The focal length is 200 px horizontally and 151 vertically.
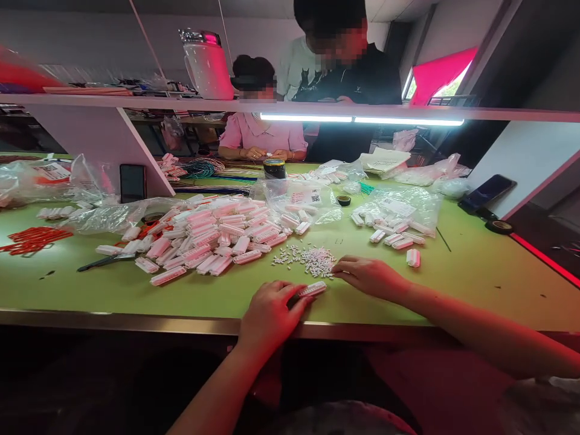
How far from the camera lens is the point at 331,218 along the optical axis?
0.53 m

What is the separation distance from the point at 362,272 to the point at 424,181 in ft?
2.32

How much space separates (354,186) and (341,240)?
0.32 meters

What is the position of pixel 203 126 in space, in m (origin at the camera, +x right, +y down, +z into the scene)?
(-1.205, -1.700, 2.930)

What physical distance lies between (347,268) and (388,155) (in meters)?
0.78

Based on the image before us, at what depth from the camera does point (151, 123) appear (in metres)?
2.21

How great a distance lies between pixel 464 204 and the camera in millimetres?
975

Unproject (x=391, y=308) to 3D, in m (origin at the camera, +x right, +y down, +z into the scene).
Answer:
(0.182, 0.216, 0.336)

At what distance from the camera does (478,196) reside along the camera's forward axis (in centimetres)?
82.6

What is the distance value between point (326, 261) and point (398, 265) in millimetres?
158

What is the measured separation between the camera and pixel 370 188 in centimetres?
72.3

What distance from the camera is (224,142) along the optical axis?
1.11 m

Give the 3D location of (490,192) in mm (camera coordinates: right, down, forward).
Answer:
(869, -144, 757)

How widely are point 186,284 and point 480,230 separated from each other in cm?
76.3

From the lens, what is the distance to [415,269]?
0.40 metres

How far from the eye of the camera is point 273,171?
0.59 metres

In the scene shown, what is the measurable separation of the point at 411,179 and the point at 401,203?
0.32m

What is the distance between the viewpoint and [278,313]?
289mm
